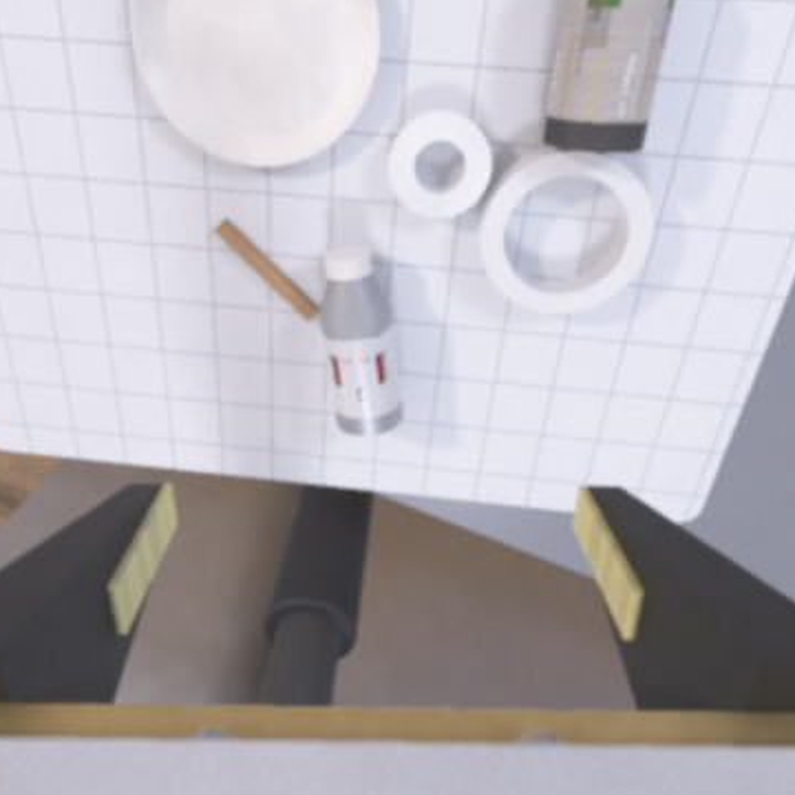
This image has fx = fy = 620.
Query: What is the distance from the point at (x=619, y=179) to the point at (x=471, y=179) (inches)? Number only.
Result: 3.4
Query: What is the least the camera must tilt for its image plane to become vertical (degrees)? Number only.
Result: 59
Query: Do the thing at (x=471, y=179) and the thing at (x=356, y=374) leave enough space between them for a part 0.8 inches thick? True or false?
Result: true
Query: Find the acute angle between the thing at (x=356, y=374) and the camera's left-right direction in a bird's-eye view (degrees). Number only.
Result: 84
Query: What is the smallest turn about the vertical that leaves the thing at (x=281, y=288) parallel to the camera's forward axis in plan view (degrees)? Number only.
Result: 46
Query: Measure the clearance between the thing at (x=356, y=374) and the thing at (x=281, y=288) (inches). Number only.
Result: 0.4
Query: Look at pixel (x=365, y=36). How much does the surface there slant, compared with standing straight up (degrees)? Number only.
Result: 58
